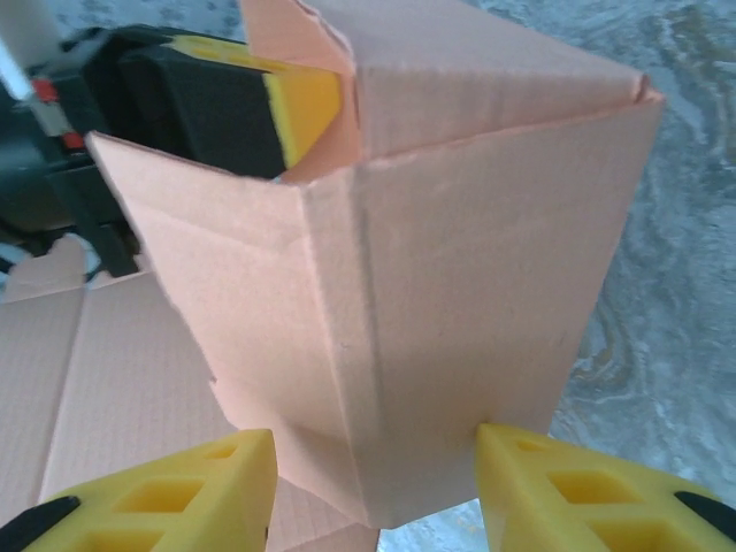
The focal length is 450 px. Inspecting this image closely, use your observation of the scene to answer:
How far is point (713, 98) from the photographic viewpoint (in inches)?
11.11

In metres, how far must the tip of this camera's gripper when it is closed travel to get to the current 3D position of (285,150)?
0.12

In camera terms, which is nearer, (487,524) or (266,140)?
(487,524)

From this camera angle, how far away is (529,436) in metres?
0.08

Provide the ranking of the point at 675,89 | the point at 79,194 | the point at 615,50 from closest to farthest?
1. the point at 79,194
2. the point at 675,89
3. the point at 615,50

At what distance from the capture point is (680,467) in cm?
22.3

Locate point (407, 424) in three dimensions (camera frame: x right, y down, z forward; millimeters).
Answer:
(7, 29, 87)

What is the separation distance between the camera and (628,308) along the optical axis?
0.851 ft

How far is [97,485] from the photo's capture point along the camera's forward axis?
0.07 m

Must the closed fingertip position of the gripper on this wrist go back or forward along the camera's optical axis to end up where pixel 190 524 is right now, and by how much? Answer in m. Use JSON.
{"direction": "back", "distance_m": 0.035}

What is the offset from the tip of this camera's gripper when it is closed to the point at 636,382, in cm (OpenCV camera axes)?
(14.5, 2.3, 15.1)

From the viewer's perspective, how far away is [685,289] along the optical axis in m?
0.25

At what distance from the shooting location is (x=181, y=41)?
163mm

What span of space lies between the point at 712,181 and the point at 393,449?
0.917 feet

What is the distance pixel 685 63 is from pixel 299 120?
0.932 ft

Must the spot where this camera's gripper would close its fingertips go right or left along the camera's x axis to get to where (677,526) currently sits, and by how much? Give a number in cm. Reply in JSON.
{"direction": "right", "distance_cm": 3.8}

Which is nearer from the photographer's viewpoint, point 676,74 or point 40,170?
point 40,170

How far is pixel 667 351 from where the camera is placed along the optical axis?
0.798 feet

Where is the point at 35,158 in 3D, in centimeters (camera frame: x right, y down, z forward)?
(-11.0, -3.9, 14.6)

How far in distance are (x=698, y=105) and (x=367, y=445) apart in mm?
321

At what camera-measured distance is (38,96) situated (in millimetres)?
126

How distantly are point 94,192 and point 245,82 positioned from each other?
60mm

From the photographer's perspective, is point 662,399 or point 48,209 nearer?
point 48,209

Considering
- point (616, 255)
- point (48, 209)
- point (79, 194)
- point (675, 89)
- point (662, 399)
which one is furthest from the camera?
point (675, 89)

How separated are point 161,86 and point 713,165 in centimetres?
30.1

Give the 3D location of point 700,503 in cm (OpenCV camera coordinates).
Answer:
(4.5, 3.1, 6.1)

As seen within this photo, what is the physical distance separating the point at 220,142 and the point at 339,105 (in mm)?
54
